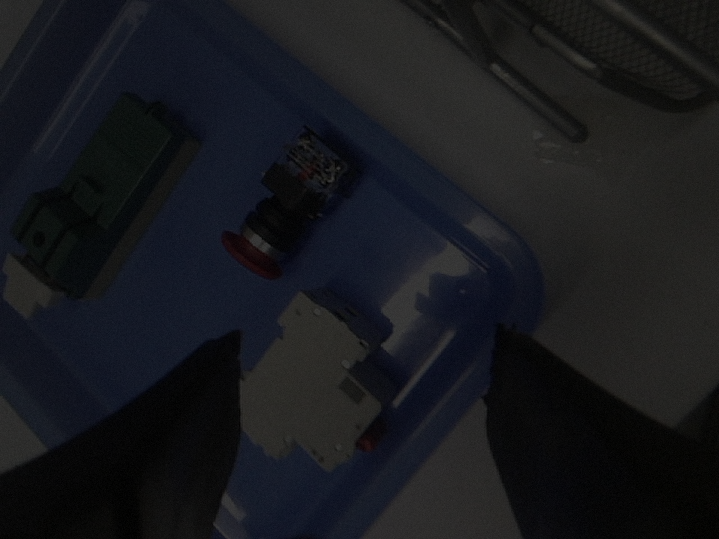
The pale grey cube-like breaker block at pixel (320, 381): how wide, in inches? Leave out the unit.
2.5

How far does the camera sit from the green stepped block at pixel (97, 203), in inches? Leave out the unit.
12.3

